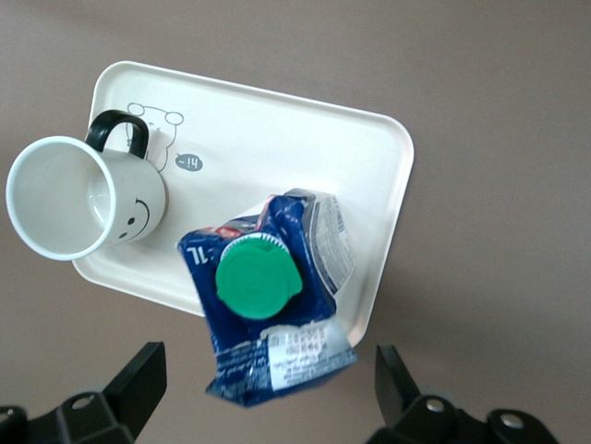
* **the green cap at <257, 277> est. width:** 3cm
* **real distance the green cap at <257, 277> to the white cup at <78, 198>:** 28cm
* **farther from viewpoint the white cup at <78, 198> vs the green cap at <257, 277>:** The white cup
